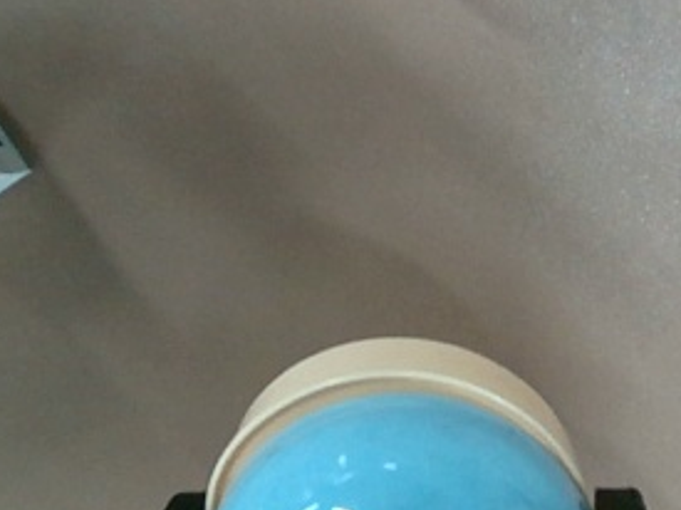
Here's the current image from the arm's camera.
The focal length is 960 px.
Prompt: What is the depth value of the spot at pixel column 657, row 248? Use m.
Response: That's 0.196 meters.

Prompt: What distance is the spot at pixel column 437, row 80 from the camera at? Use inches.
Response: Looks like 7.7 inches.

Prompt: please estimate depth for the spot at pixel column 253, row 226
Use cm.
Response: I'd say 20.8 centimeters.

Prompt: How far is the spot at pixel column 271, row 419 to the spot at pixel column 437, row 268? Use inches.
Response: The distance is about 2.6 inches.

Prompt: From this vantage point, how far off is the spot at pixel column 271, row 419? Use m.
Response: Its depth is about 0.151 meters.

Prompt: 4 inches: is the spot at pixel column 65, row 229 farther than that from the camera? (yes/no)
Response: yes

